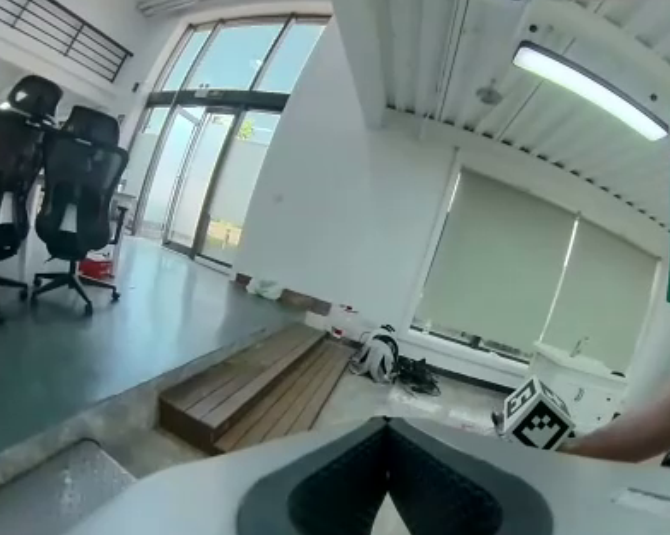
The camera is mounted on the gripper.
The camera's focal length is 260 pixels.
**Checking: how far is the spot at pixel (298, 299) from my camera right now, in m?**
3.154 m

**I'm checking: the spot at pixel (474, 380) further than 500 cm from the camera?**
no

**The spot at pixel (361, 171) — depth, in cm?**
304.2 cm

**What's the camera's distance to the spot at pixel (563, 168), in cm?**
233.7 cm

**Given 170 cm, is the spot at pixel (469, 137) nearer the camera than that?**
no

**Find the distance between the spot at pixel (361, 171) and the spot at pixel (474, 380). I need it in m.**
2.885 m

